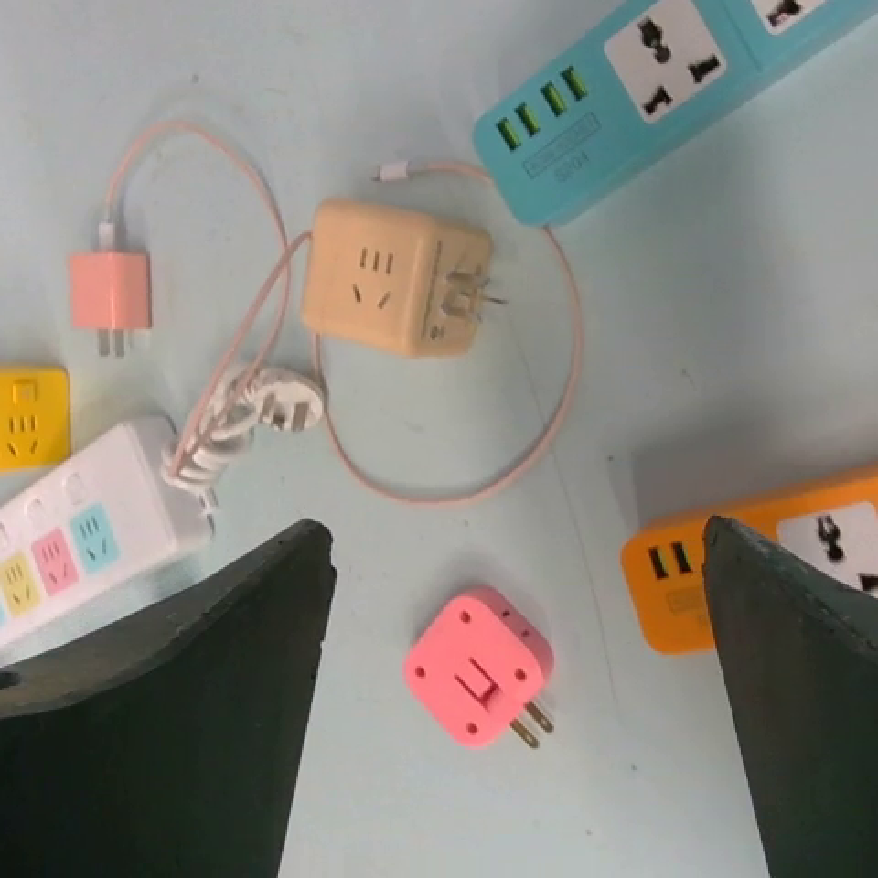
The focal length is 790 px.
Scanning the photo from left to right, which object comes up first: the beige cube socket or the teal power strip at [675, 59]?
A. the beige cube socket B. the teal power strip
A
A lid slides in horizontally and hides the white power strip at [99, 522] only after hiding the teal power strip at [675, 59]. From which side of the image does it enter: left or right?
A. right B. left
A
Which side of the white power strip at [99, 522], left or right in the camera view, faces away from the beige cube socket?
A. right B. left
B
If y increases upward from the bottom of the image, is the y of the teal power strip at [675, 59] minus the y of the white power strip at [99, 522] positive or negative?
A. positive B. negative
A
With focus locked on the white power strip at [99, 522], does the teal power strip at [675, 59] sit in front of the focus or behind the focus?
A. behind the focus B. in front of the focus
B
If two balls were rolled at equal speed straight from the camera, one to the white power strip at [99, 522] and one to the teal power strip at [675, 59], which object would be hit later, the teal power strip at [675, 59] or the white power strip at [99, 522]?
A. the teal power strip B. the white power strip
B
